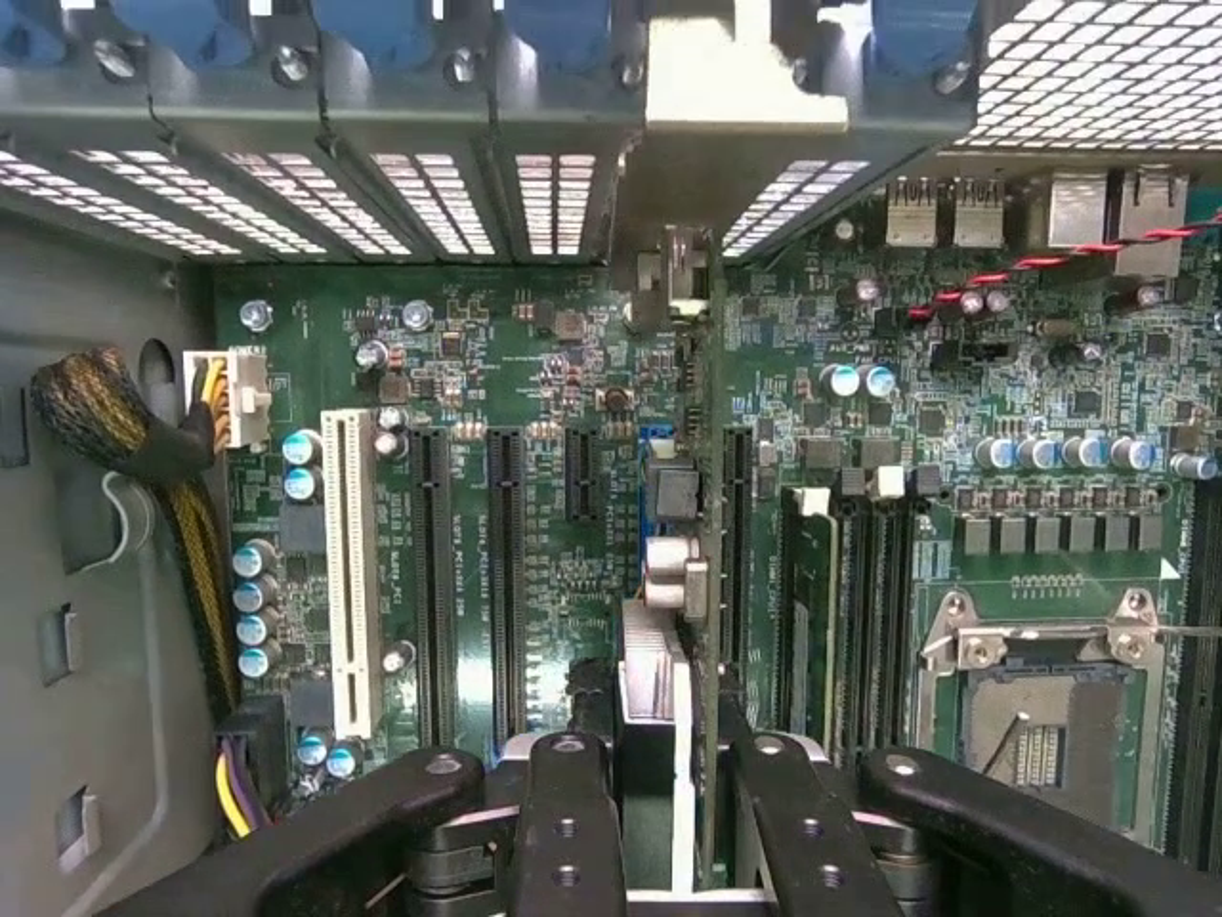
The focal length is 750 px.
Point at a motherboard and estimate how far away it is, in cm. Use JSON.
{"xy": [948, 488], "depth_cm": 21.4}
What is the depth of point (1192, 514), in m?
0.22
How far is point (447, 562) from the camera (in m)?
0.21
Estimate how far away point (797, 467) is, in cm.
21.0
